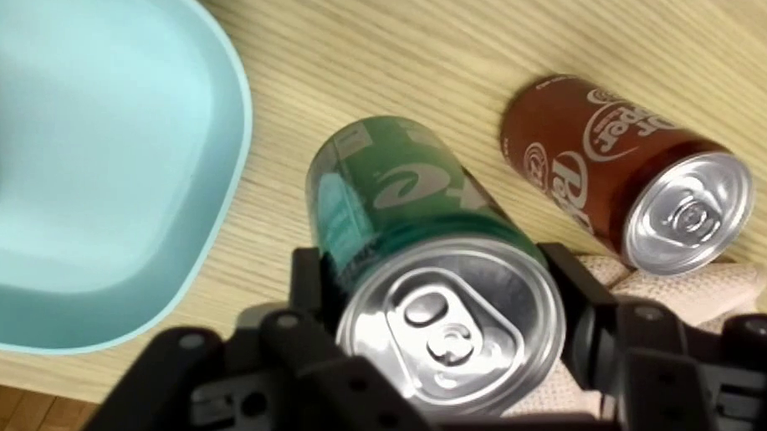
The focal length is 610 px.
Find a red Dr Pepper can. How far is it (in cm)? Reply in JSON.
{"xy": [643, 180], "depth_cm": 22.8}
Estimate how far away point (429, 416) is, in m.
0.147
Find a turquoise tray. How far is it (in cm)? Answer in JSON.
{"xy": [100, 100], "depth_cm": 27.2}
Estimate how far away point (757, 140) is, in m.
0.354
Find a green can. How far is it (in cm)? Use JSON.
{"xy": [395, 194], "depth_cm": 15.4}
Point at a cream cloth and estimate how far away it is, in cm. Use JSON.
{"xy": [707, 295], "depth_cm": 35.9}
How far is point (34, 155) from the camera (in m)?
0.278
